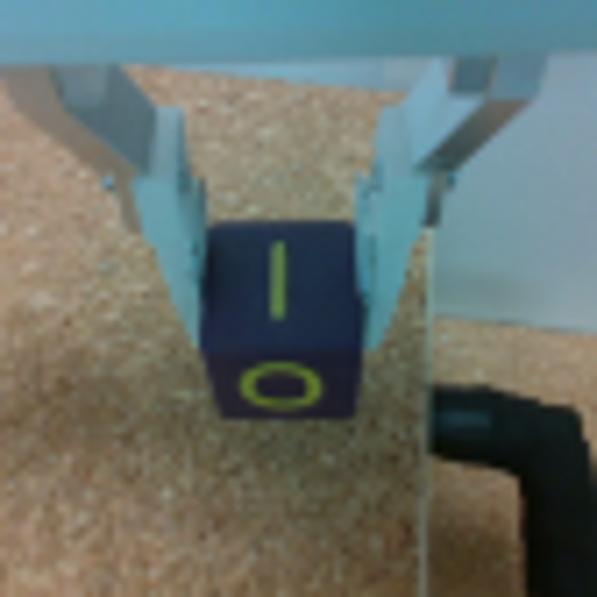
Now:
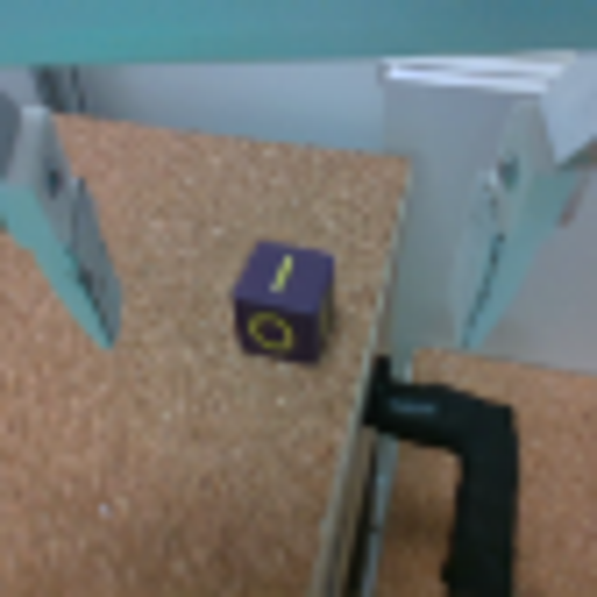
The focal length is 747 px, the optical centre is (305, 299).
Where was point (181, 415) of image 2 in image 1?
[187, 491]
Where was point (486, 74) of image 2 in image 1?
out of view
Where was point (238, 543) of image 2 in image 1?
out of view
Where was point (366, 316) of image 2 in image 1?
[419, 321]
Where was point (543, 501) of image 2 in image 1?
hidden
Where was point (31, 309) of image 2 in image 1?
out of view
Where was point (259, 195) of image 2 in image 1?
[248, 154]
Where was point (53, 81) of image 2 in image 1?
out of view
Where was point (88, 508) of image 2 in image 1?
out of view
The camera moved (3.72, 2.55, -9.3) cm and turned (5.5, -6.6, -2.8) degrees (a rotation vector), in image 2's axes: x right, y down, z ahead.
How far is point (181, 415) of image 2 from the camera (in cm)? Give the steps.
Same point in image 1: (187, 491)
Lens distortion: small
With the camera's turn undone = (187, 491) rotated by (-5.5, 6.6, 2.8) degrees = (261, 563)
Parallax in y = 563 - 415 = 148 px
Pixels from centre = 563 - 299 = 264 px
Depth = (focal length · move down - pixels from centre · move ahead) / parallax = (747 · 2.55 - 264 · (-9.3)) / 148 = (1904.85 - (-2455.2)) / 148 = 4360.05 / 148 = 29.5 cm
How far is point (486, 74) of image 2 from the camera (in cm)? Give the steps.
Same point in image 1: out of view, so can't triangulate
Depth ≈ 41.7 cm
